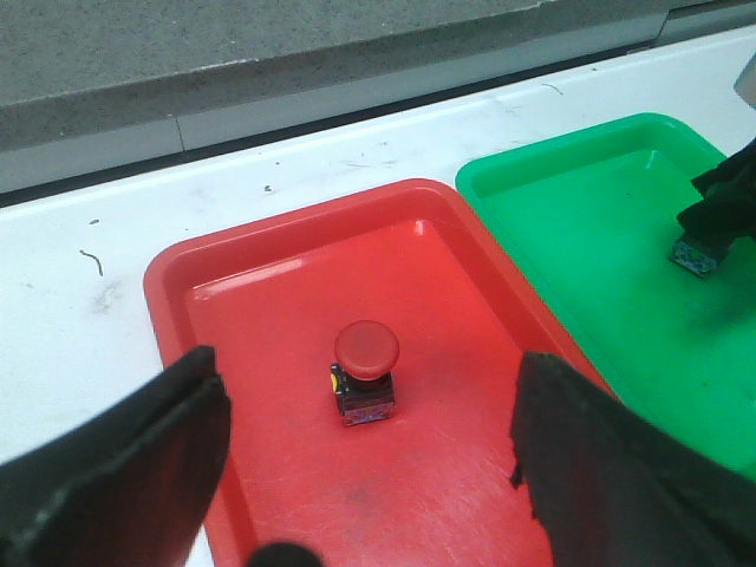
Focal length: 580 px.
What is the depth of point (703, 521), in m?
0.07
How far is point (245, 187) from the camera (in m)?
0.53
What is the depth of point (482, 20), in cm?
56.8
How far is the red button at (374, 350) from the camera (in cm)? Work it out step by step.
Real size ≈ 3.7 cm
Endpoints: (334, 350), (398, 350)
Size in the image = 398 − 334 = 64 px
Depth = focal length × real size ÷ size in the image = 580 × 3.7 ÷ 64 = 33.5 cm
